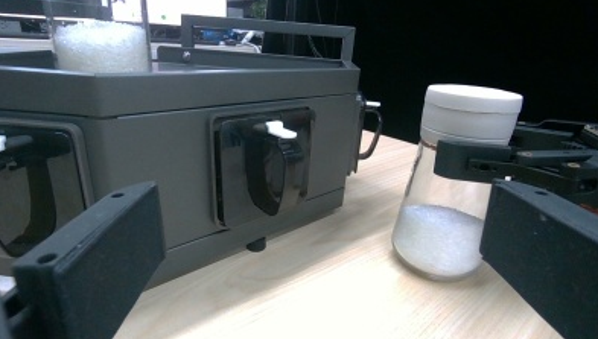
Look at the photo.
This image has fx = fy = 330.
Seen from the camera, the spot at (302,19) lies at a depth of 138.0 cm.
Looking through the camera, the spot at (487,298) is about 21.9 cm away.
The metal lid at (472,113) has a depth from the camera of 18.2 cm.
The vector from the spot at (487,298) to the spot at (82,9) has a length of 30.2 cm.
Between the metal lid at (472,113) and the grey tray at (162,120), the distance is 16.7 cm.
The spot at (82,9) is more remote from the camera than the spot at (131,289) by 10.0 cm.
